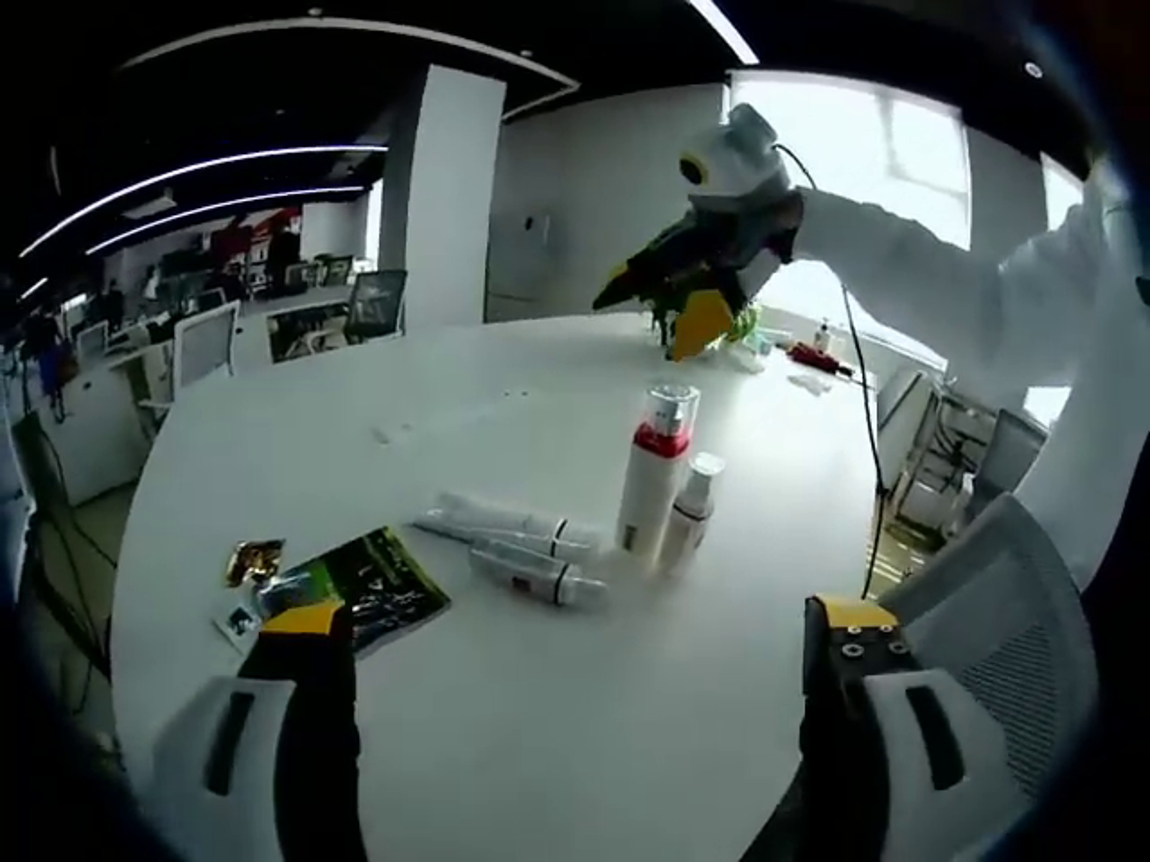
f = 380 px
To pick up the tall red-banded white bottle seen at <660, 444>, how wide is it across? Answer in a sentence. A gripper closing on the tall red-banded white bottle seen at <660, 444> needs an opening of about 43 millimetres.
